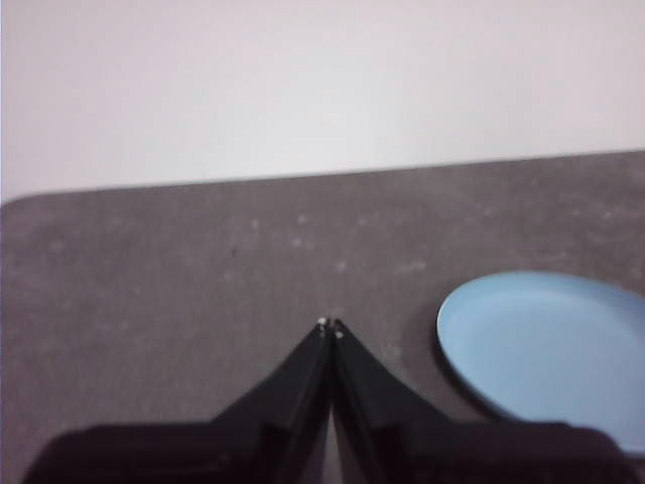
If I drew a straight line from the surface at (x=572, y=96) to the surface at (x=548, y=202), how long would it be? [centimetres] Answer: 30 centimetres
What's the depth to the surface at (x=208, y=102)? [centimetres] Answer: 73 centimetres
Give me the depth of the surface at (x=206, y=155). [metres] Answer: 0.76 metres
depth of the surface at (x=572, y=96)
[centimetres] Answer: 85 centimetres
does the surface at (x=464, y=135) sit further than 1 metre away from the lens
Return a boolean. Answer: false
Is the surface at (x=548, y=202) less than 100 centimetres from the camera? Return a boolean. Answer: true
